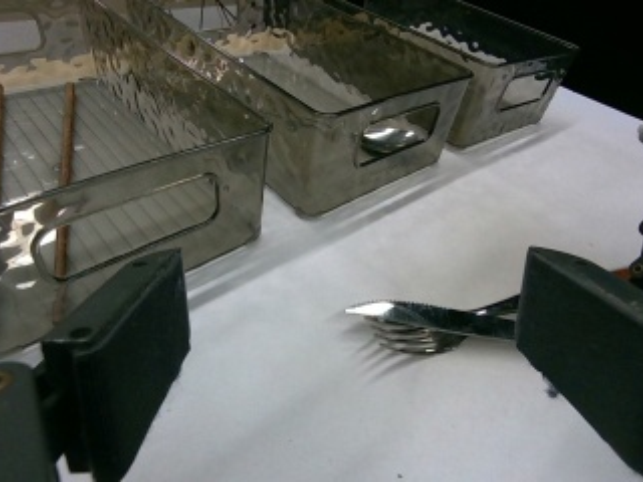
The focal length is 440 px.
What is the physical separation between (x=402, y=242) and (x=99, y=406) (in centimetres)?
24.0

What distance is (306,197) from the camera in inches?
10.94

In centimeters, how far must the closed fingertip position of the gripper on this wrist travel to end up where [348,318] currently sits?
12.5

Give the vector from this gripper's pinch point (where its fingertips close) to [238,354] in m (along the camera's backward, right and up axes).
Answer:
(-0.094, -0.049, -0.047)

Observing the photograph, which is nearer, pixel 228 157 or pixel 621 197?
pixel 228 157

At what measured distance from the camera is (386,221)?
11.79 inches

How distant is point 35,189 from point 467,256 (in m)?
0.279

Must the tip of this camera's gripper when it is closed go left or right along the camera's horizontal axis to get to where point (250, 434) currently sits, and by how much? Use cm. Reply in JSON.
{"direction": "left", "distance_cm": 3.9}

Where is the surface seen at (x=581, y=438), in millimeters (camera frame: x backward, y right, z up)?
(-201, 120, -92)

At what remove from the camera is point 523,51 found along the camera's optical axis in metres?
0.447

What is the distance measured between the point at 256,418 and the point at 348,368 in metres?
0.050

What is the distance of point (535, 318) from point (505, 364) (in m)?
0.152

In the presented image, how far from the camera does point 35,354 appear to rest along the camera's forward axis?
193 mm

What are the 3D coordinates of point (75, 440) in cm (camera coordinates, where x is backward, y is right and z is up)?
(-6.5, -3.7, -3.0)

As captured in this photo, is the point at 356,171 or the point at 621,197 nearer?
the point at 356,171

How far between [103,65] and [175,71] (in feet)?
0.444

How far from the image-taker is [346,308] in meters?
0.239

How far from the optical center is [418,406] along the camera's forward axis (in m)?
0.201

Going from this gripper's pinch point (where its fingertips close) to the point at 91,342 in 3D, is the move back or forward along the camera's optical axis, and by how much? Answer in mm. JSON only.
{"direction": "back", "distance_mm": 52}

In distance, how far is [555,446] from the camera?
0.643ft

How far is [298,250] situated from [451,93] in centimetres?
15.8

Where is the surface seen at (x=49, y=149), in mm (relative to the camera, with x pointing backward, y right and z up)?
(-304, -192, 64)

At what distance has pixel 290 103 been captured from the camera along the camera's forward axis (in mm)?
248

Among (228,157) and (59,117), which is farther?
(59,117)

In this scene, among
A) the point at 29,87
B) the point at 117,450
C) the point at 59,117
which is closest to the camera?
the point at 117,450

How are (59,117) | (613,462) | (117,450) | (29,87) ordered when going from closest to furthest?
(117,450), (613,462), (59,117), (29,87)

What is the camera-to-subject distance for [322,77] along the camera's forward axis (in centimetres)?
44.8
